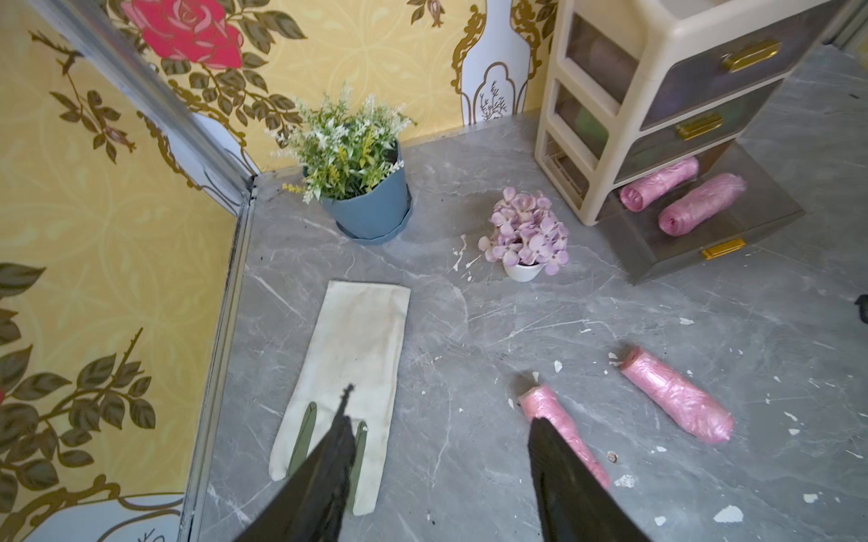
Input: If you stood opposite the camera facing the lens, which side is the pink roll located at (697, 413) on, right or left?
Output: Left.
Input: Which way should the pink roll slide to get farther from the centre of the photo, right or left?
Output: Right.
